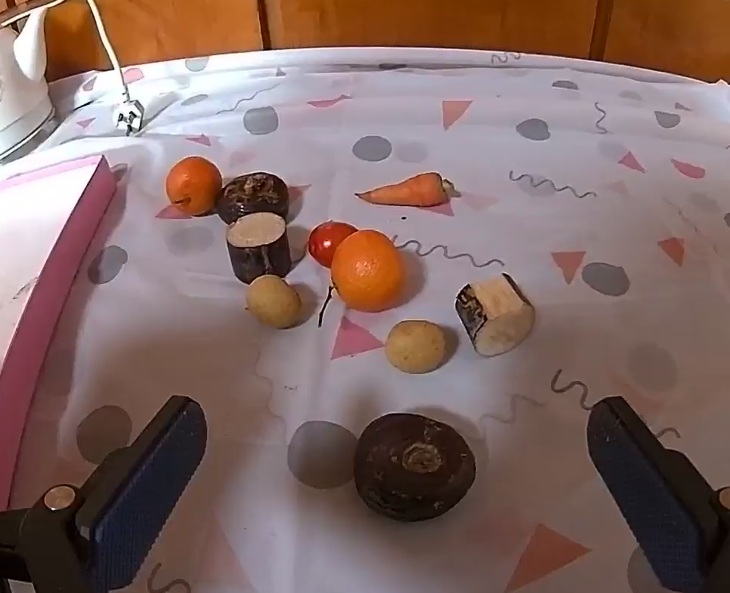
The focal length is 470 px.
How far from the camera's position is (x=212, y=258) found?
267 mm

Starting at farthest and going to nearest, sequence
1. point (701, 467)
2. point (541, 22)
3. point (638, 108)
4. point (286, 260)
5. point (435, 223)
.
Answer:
point (541, 22) → point (638, 108) → point (435, 223) → point (286, 260) → point (701, 467)

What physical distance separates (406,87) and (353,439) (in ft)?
1.144

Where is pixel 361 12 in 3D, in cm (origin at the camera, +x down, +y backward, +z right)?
(-30.7, -43.8, -0.8)

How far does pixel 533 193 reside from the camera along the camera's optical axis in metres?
0.309

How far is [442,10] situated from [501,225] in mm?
301

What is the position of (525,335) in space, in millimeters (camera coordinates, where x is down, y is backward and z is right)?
(20, -221, 79)

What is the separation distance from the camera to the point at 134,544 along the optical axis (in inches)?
2.80

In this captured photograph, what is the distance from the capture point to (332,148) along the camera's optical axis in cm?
35.4

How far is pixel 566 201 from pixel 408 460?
0.746 feet

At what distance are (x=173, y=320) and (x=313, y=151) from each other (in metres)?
0.183

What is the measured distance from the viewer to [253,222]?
10.01 inches

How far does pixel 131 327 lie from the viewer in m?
0.228

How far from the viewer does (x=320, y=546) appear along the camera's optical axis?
6.05 inches

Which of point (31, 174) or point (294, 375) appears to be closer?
point (294, 375)

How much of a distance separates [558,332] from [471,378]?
0.055 meters

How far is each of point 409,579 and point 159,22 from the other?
1.898 ft

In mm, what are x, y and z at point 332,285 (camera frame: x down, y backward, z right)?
(-6, -250, -18)

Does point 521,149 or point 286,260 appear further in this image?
point 521,149

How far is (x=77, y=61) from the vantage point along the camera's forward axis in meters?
0.467

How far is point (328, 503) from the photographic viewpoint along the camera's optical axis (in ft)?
0.545

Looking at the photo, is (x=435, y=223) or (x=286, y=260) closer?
(x=286, y=260)

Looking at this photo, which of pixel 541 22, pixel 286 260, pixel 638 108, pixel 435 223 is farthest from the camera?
pixel 541 22
